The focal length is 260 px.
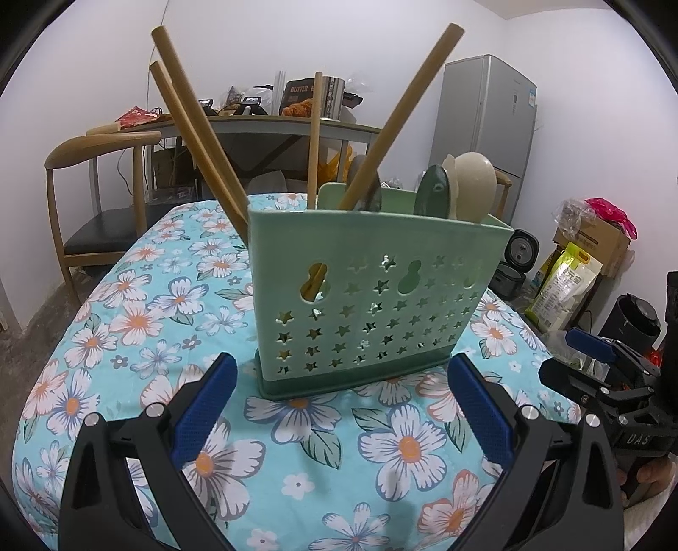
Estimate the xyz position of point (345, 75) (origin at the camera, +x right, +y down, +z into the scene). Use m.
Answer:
(0.050, -1.649, 1.551)

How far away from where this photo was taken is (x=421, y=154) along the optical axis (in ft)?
6.58

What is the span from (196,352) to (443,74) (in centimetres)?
257.9

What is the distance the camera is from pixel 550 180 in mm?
1434

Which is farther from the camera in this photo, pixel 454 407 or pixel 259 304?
pixel 454 407

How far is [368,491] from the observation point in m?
0.12

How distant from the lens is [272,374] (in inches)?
6.49

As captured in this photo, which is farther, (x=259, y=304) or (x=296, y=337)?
(x=296, y=337)

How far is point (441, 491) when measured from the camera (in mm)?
119

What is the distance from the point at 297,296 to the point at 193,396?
74 mm

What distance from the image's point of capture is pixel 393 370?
20.5 centimetres

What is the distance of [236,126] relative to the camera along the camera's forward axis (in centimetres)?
65.9

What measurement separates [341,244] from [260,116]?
0.74 m

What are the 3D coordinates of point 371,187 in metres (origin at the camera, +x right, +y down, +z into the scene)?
(0.016, -0.048, 0.120)

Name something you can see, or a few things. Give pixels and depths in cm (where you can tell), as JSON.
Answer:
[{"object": "wooden chair", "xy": [98, 190]}, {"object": "cluttered side table", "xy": [271, 123], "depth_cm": 66.9}, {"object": "green perforated utensil holder", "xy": [365, 296], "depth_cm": 14.9}, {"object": "floral tablecloth", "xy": [140, 322], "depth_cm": 20.1}, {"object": "dark green spoon", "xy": [432, 193], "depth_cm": 14.5}, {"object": "fridge", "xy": [487, 114], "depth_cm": 130.0}]

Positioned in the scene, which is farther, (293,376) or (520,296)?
(520,296)

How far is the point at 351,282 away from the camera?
0.14 meters

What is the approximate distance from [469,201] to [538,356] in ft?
0.77
